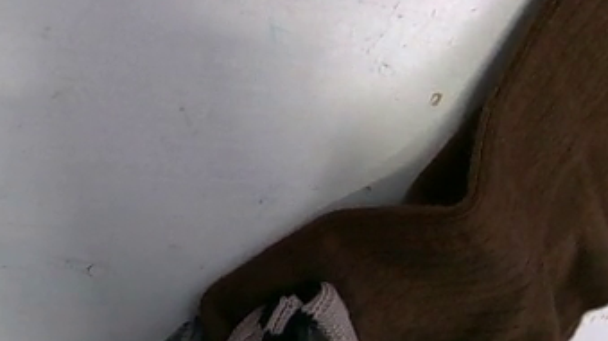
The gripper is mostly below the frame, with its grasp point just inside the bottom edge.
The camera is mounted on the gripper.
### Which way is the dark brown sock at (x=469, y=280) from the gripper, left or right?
right

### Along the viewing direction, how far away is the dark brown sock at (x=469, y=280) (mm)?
173 millimetres

